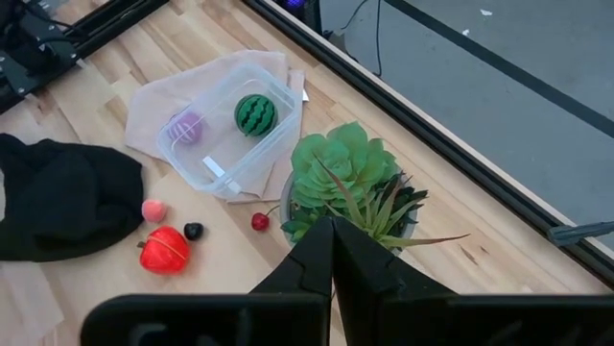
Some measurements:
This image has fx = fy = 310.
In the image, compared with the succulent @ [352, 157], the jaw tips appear lower.
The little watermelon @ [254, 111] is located 34.7 cm from the end effector's fingertips.
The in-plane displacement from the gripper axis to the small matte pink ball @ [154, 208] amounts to 21.8 cm to the left and 13.5 cm down.
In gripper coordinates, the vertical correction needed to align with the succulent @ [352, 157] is 2.8 cm down.
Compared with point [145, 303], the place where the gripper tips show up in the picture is higher.
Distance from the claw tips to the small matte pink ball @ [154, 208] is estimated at 38.6 cm.
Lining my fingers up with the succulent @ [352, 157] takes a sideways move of 3.1 cm to the right.
